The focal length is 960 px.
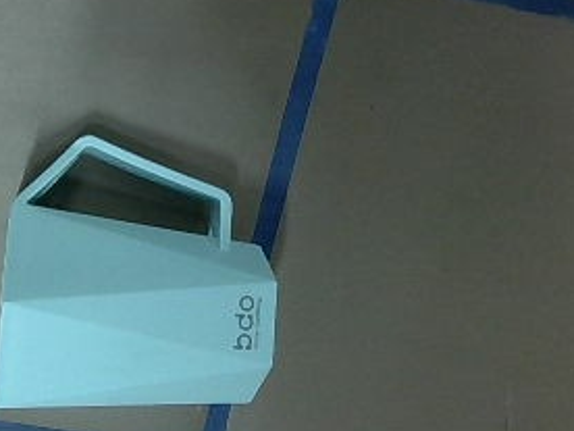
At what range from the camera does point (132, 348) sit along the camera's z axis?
0.35m

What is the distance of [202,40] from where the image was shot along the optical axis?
39.3 centimetres

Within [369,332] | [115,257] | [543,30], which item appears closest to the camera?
[115,257]

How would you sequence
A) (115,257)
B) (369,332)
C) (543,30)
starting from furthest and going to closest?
1. (369,332)
2. (543,30)
3. (115,257)

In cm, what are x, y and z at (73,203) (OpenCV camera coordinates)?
(-9.1, -0.5, 40.4)

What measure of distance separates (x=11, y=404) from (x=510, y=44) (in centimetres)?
25.2

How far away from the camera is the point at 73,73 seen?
1.270 feet

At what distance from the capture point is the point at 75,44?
384mm

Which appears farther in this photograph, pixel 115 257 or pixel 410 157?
pixel 410 157

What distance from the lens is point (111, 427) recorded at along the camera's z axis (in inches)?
17.44

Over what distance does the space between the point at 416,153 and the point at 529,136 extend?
0.165ft

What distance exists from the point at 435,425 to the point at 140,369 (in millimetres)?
176

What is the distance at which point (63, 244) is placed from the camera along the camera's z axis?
35.4cm

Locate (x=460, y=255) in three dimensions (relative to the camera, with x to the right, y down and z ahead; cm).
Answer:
(7.8, 1.8, 44.7)

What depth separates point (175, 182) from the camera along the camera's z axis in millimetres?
394

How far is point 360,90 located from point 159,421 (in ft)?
0.58

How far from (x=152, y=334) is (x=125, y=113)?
98 millimetres

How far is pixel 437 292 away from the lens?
45.1cm

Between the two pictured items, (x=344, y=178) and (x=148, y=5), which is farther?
(x=344, y=178)

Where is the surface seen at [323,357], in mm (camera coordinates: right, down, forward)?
(16, 65, 451)

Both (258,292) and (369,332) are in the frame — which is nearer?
(258,292)

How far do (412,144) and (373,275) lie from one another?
0.06 meters

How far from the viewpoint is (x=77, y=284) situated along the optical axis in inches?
13.66
